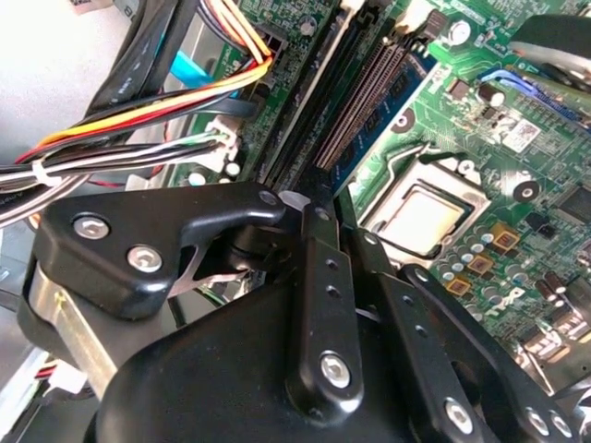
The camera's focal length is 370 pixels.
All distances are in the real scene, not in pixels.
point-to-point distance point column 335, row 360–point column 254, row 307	0.02 m
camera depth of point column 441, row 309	0.11 m
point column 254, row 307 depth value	0.08 m
